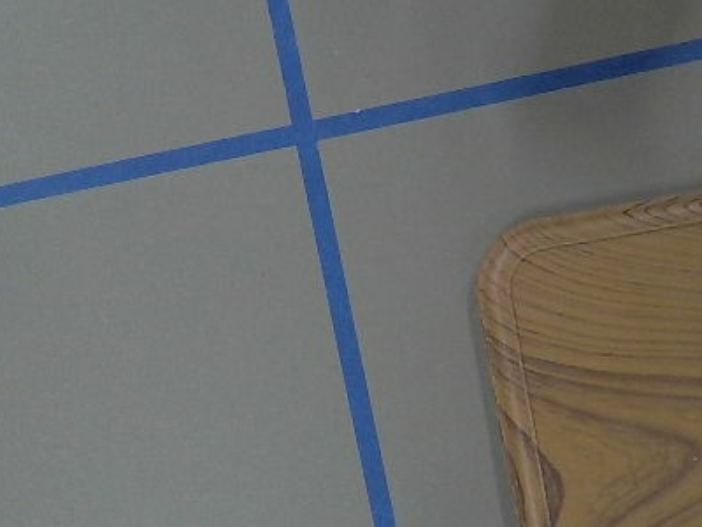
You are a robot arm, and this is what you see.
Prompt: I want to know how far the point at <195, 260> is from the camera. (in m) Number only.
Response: 0.397

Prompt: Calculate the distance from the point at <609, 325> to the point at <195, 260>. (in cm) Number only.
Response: 19.6

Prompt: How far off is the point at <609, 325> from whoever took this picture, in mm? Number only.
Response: 362

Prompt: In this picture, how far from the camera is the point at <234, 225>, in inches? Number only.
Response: 15.6

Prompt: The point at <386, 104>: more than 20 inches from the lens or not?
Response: No.

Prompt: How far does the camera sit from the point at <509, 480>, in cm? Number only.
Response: 38.1

